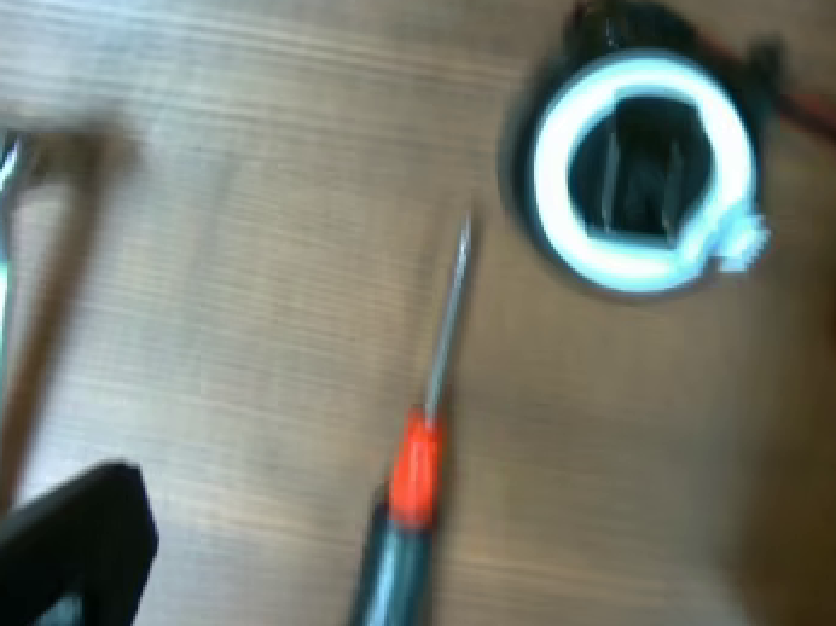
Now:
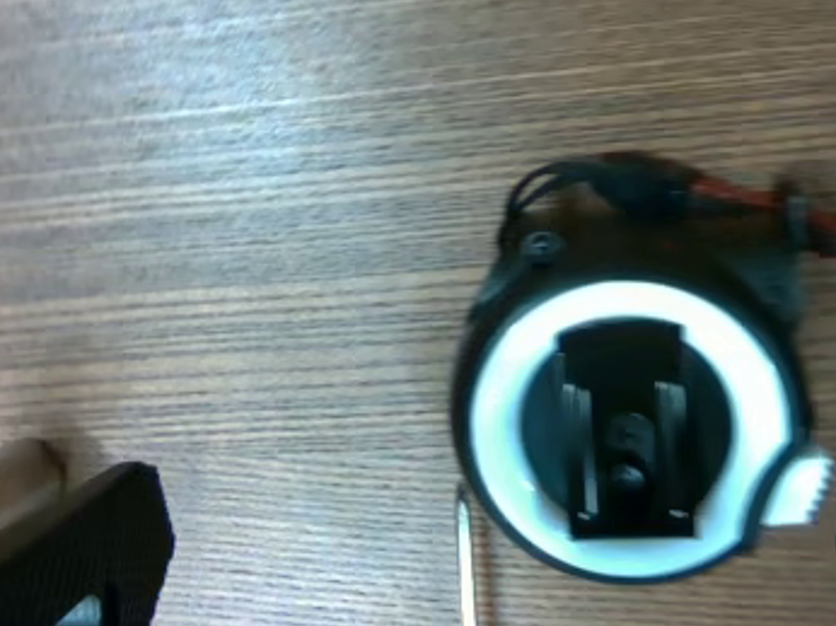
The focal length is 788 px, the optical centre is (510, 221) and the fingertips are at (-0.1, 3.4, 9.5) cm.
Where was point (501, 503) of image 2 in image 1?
[541, 207]
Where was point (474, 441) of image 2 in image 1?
[534, 160]
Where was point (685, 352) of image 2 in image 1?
[695, 127]
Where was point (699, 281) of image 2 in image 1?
[717, 82]
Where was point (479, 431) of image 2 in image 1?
[540, 153]
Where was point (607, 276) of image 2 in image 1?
[660, 61]
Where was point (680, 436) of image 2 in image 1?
[679, 183]
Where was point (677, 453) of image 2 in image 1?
[675, 194]
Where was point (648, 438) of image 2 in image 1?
[657, 179]
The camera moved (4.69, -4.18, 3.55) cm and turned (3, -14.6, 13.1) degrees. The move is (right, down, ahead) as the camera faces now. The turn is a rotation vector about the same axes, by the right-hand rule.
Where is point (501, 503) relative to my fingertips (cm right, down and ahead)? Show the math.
In image 1: (541, 207)
Lens distortion: small
Without the rotation = (541, 207) rotated by (-3, 14.6, -13.1) degrees = (748, 218)
Parallax in y = 218 − 503 = -285 px
Pixels from centre = 218 − 221 = -3 px
Depth = (focal length × move down − pixels from centre × move ahead) / parallax = (788 × (-4.18) − (-3) × 3.55) / (-285) = (-3293.84 − (-10.65)) / (-285) = -3283.19 / (-285) = 11.5 cm
Right of the camera = (x − centre x) × depth / focal length = (501 − 510) × 11.5 / 788 = -0.1 cm
Down from the camera = (y − centre y) × depth / focal length = (503 − 221) × 11.5 / 788 = 4.1 cm
Offset = (right, down, depth) − fingertips = (-0.1, 4.1, 11.5) − (-0.1, 3.4, 9.5) = (0.0, 0.7, 2.0) cm
Between the fingers? maybe
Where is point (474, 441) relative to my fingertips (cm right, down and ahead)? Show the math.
In image 1: (534, 160)
Lens distortion: small
Without the rotation = (534, 160) rotated by (-3, 14.6, -13.1) degrees = (728, 172)
Parallax in y = 172 − 441 = -269 px
Pixels from centre = 172 − 221 = -49 px
Depth = (focal length × move down − pixels from centre × move ahead) / parallax = (788 × (-4.18) − (-49) × 3.55) / (-269) = (-3293.84 − (-173.95)) / (-269) = -3119.89 / (-269) = 11.6 cm
Right of the camera = (x − centre x) × depth / focal length = (474 − 510) × 11.6 / 788 = -0.5 cm
Down from the camera = (y − centre y) × depth / focal length = (441 − 221) × 11.6 / 788 = 3.2 cm
Offset = (right, down, depth) − fingertips = (-0.5, 3.2, 11.6) − (-0.1, 3.4, 9.5) = (-0.4, -0.2, 2.1) cm
Between the fingers? no
